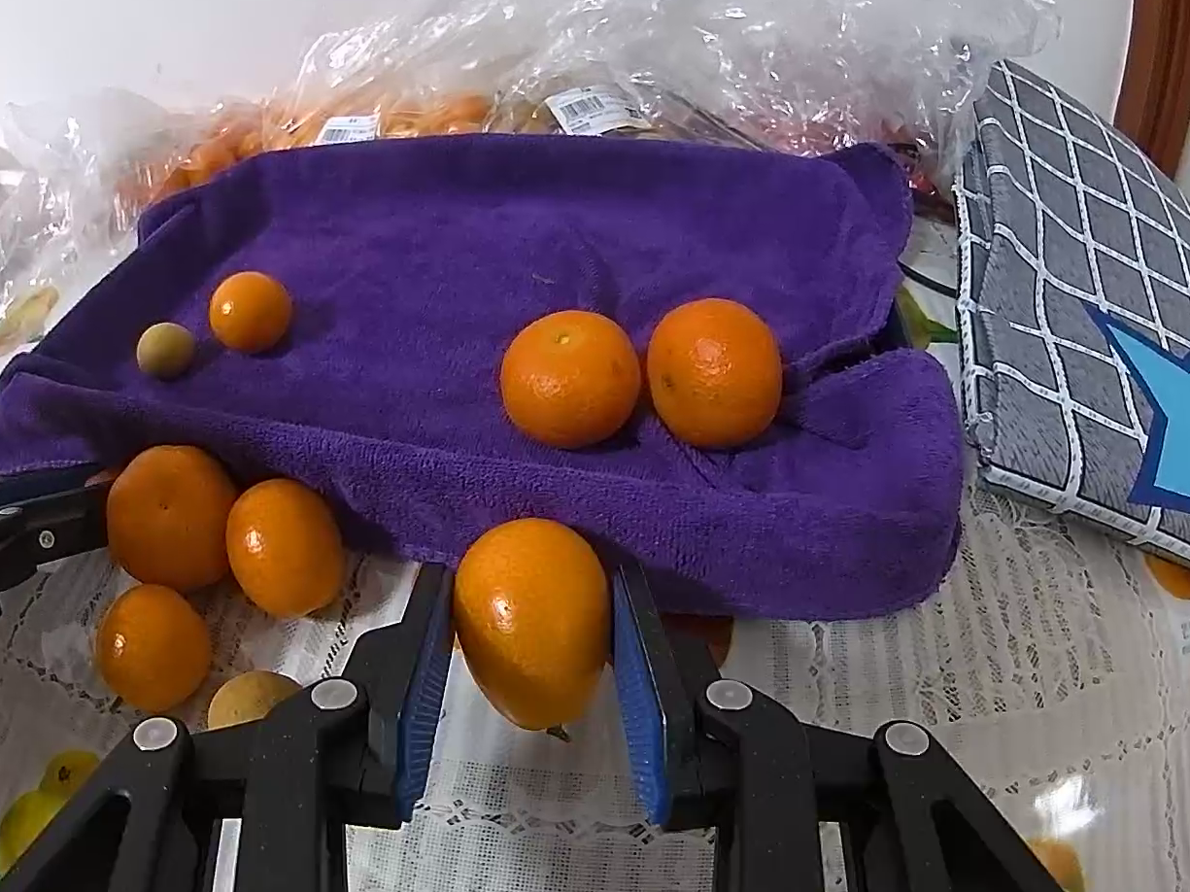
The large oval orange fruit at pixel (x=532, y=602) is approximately 2.8 cm in width.
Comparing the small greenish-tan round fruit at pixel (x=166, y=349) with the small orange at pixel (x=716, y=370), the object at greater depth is the small greenish-tan round fruit.
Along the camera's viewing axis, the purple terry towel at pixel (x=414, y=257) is 25.9 cm out.
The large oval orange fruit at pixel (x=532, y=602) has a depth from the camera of 10.3 cm.
